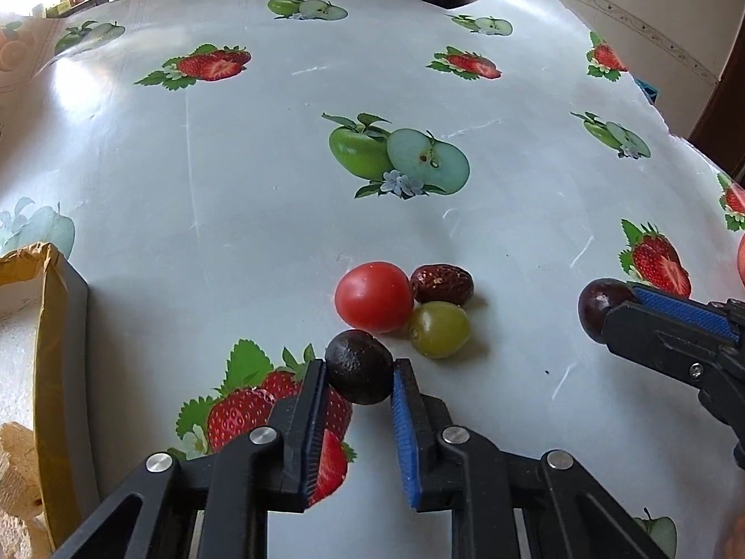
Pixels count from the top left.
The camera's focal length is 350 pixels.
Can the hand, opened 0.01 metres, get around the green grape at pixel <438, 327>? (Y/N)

N

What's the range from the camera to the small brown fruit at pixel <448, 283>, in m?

Depth: 0.142 metres.

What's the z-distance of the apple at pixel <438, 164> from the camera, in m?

Maybe 0.195 metres.

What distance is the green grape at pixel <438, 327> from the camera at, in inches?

That's 5.1 inches.

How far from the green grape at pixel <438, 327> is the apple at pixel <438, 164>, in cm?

Roughly 11.1 centimetres.

